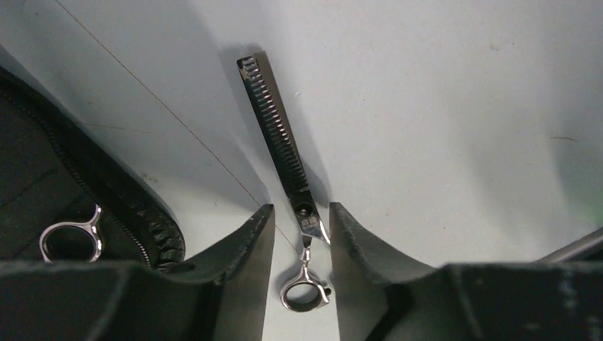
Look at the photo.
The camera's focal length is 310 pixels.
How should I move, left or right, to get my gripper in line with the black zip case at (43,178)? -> left
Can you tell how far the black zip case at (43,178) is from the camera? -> roughly 12.5 centimeters
